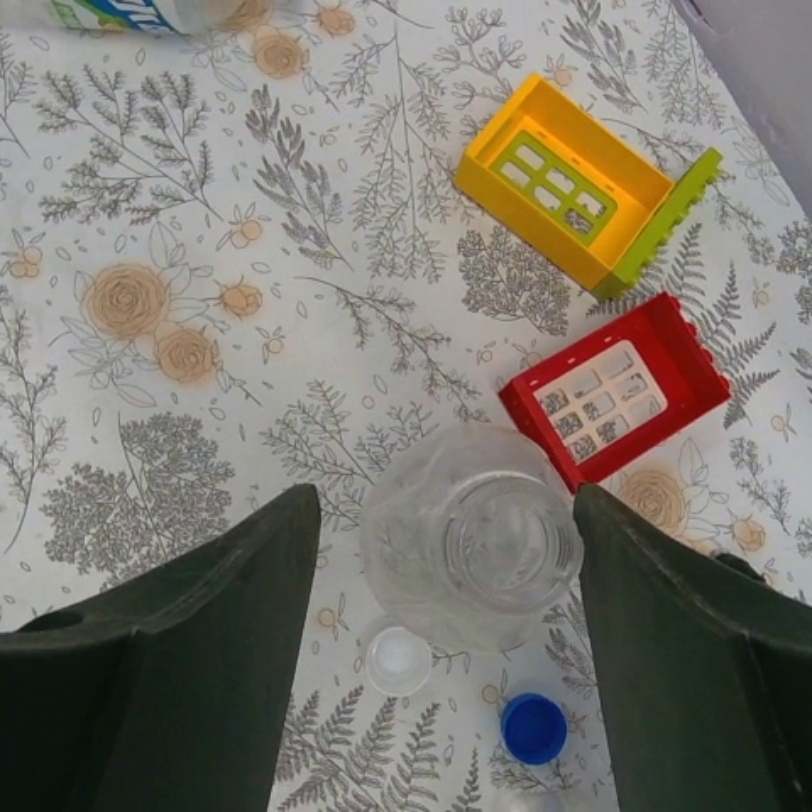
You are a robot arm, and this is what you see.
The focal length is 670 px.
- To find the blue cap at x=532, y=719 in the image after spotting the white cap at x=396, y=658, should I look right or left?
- Right
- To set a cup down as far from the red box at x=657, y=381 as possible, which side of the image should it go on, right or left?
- Left
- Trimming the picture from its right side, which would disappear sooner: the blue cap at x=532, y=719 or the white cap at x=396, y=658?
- The blue cap
